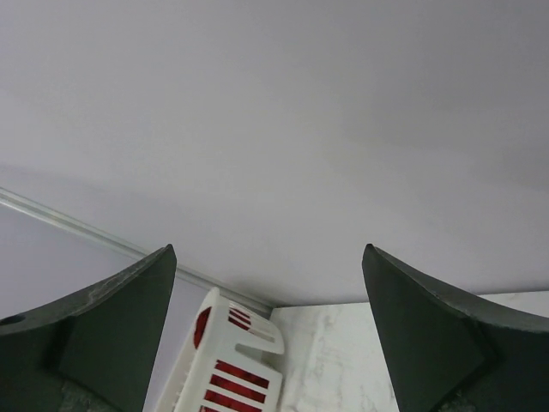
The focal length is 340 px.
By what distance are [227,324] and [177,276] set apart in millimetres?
319

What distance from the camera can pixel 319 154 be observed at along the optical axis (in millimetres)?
193

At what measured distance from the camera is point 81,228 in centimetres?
76.7

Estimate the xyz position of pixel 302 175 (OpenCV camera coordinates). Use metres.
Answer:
(0.019, -0.021, 0.221)

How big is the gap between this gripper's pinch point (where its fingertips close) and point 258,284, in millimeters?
503

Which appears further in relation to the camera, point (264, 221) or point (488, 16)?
point (264, 221)

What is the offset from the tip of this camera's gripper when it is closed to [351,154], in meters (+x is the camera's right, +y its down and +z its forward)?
(0.044, -0.049, 0.033)

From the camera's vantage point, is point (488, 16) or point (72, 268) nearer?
point (488, 16)

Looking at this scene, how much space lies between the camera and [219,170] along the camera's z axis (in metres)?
0.26

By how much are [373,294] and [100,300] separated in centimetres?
10.0

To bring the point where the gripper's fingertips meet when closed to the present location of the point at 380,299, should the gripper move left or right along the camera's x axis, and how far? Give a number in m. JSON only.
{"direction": "right", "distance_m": 0.043}

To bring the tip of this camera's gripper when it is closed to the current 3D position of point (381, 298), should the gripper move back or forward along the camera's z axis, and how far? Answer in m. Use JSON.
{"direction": "back", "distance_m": 0.023}

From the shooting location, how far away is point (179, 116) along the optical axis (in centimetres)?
21.1

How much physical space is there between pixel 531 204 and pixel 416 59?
10.3 centimetres

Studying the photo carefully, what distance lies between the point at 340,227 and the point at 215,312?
352 mm

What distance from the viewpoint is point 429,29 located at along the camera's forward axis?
108mm

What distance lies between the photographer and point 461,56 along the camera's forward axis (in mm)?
111

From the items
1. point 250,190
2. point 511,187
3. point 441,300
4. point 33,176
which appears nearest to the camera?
point 441,300

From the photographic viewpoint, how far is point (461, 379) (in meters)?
0.07

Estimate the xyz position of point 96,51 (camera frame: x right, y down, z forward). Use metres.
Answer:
(-0.097, -0.085, 0.182)

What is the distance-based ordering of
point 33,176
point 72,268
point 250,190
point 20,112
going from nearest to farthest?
point 250,190 → point 20,112 → point 33,176 → point 72,268

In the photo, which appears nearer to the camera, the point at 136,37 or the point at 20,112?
the point at 136,37

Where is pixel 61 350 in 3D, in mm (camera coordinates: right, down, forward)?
(-44, 30, 69)

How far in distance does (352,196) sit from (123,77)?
15.9 cm

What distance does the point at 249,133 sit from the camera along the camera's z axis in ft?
0.66

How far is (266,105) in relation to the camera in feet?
0.56

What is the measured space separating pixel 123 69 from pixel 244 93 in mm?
76
